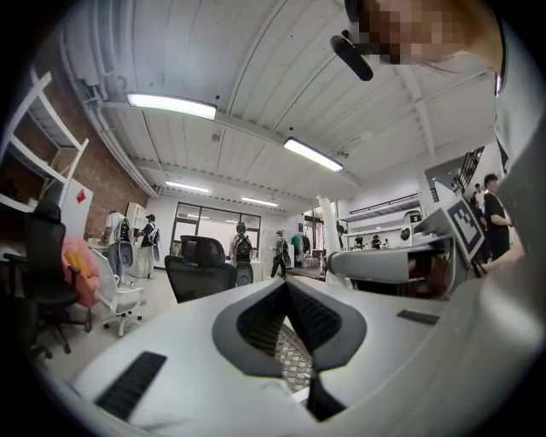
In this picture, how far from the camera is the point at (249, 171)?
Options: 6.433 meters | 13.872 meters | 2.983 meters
2.983 meters
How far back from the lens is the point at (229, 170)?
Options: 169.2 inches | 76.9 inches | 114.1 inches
114.1 inches
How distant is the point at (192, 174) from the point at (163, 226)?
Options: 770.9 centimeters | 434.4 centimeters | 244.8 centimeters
244.8 centimeters
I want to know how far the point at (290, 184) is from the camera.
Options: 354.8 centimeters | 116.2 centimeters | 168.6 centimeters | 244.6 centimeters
354.8 centimeters
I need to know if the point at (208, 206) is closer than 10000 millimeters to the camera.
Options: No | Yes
Yes
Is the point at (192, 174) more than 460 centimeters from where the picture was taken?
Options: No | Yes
No
